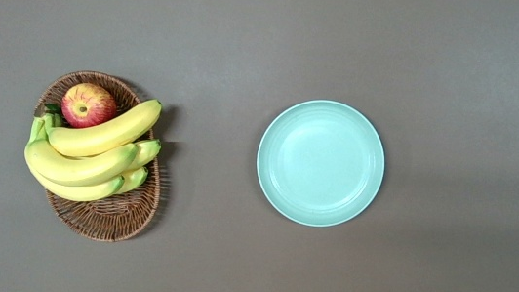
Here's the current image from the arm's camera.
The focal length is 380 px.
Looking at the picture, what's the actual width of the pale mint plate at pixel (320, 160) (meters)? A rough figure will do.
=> Around 0.20 meters
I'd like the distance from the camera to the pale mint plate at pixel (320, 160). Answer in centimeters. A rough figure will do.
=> Around 61 centimeters
